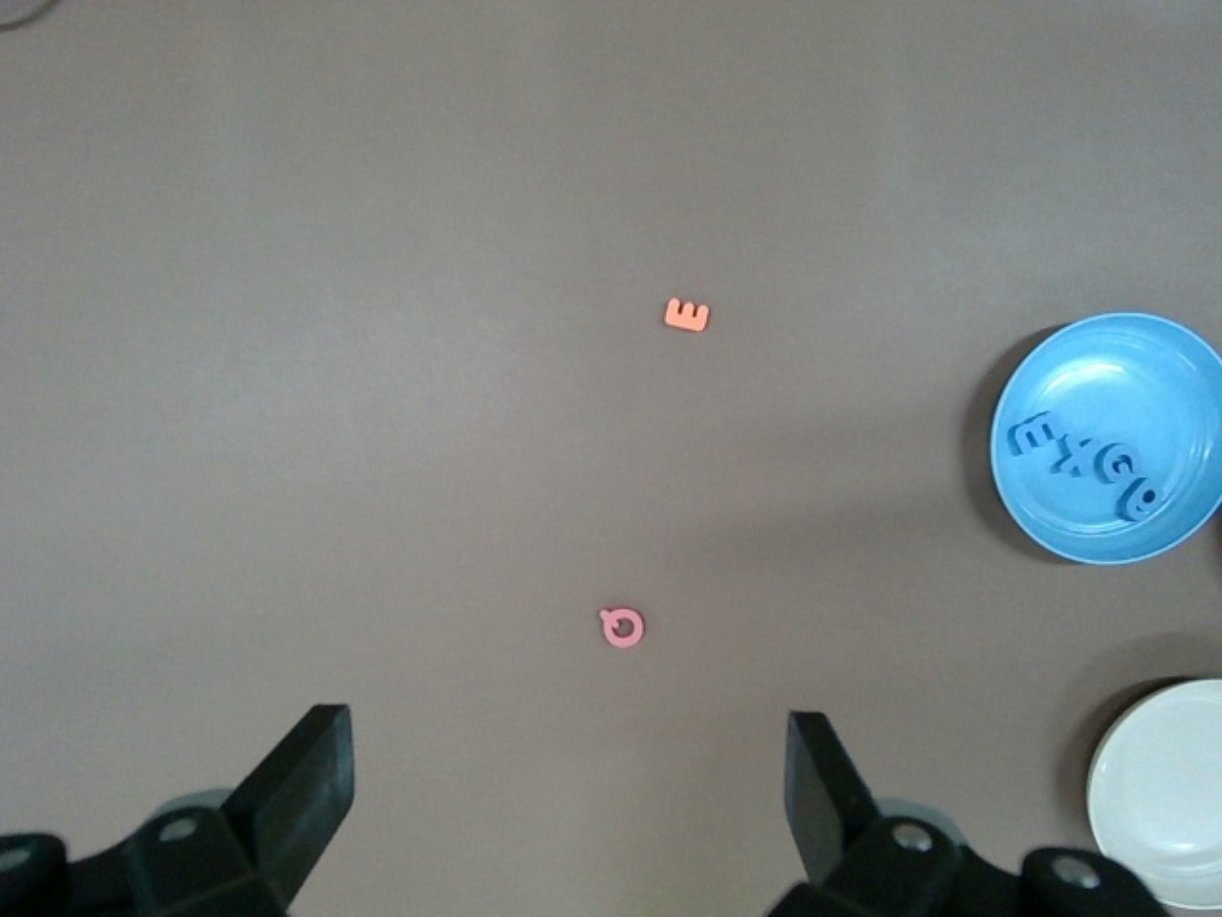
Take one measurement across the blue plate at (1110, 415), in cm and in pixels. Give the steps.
Physical size ~ 19.6 cm
Opposite edges: (1106, 316), (1106, 562)
Size in the image = 562 - 316 = 246 px
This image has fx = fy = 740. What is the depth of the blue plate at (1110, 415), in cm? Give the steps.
Distance = focal length * physical size / size in the image = 740 * 19.6 / 246 = 59.0 cm
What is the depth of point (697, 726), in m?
0.627
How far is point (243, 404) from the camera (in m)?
0.599
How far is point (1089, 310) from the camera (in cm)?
59.2
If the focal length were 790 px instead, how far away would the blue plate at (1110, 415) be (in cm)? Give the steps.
Distance = focal length * physical size / size in the image = 790 * 19.6 / 246 = 62.9 cm
